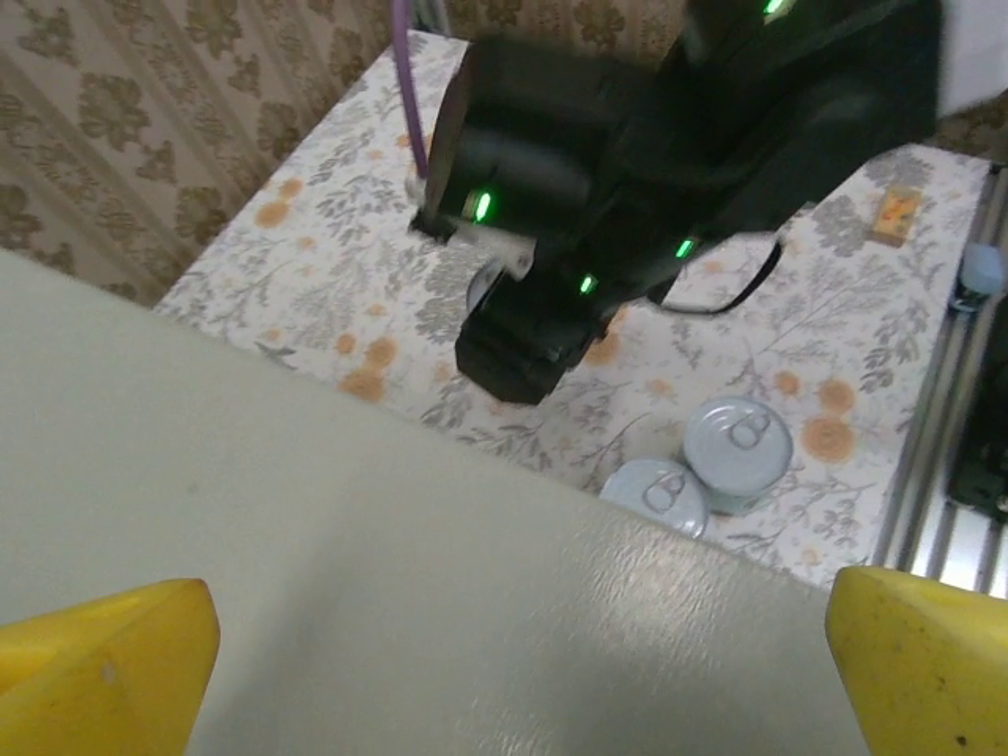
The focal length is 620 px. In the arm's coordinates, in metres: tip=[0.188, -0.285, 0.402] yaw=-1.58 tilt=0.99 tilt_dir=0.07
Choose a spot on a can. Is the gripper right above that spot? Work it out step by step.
Can: at (736, 448)
Going straight down, the gripper lands at: (544, 636)
Offset right in the picture ≈ 0.115 m
Offset up in the picture ≈ 0.158 m
Picture right, in the arm's axes = (cos(yaw), sin(yaw)) = (cos(-1.58), sin(-1.58)) = (-0.009, -1.000)
Picture up, in the arm's axes = (-sin(yaw), cos(yaw)) = (1.000, -0.009)
Move = offset right × picture right + offset up × picture up = 0.115 × (-0.009, -1.000) + 0.158 × (1.000, -0.009) = (0.157, -0.116) m
Goal = tip + move = (0.188, -0.285) + (0.157, -0.116) = (0.345, -0.401) m
Length of the move = √(0.157² + (-0.116)²) = 0.195 m
Lined up (within 0.02 m)? 0.195 ≥ 0.02, so no
